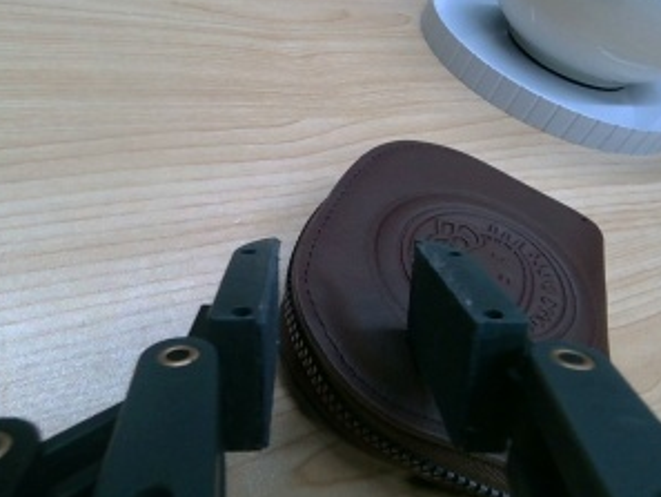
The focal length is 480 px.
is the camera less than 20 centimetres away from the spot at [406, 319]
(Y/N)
Y
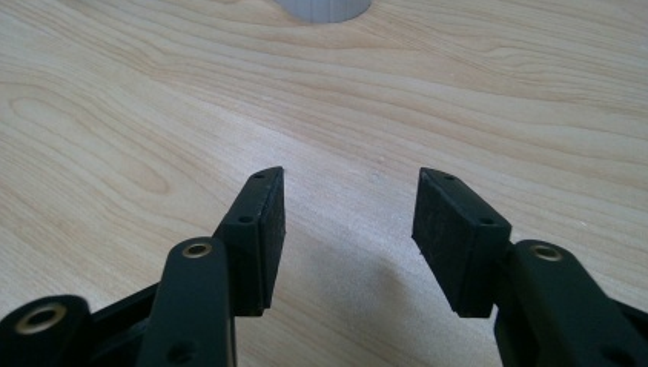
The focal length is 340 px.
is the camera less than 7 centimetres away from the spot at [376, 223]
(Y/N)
N
